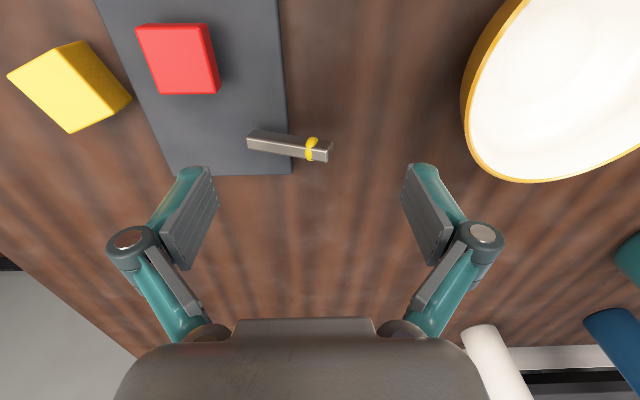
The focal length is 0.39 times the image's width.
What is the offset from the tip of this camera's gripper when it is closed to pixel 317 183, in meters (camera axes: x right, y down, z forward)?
(0.003, -0.006, 0.105)

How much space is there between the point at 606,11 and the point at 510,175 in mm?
104

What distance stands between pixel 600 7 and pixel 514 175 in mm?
103

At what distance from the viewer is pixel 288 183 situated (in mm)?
240

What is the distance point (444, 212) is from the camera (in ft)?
0.33

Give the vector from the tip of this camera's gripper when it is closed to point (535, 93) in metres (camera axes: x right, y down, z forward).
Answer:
(0.158, -0.067, 0.050)

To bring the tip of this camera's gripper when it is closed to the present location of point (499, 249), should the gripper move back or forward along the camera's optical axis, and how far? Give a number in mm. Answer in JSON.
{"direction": "back", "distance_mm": 49}

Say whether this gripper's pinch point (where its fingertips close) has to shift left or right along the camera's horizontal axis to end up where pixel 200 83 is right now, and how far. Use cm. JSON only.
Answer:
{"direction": "left", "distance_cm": 6.3}

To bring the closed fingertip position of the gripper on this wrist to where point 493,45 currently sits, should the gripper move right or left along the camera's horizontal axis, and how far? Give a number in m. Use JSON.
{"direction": "right", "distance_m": 0.088}

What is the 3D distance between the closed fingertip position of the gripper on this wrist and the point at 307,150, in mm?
40

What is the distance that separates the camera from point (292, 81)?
0.597 ft

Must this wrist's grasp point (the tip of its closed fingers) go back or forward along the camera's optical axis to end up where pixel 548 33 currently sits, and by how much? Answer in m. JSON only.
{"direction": "forward", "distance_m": 0.026}

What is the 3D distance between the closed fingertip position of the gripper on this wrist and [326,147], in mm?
41

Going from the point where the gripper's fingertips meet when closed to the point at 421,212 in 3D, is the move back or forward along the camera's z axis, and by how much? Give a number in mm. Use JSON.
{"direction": "back", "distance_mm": 23}

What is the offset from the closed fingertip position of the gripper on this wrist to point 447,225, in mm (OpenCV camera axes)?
(52, 18, -40)

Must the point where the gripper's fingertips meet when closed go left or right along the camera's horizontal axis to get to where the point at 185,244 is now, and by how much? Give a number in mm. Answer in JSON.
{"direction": "left", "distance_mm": 49}

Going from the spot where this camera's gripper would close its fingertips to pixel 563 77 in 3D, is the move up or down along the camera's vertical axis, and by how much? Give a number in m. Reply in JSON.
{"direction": "up", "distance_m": 0.075}

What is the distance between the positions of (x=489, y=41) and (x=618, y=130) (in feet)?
0.41

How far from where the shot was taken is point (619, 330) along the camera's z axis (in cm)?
40.1

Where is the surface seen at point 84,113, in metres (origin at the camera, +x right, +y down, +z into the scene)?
(-0.149, -0.055, 0.166)
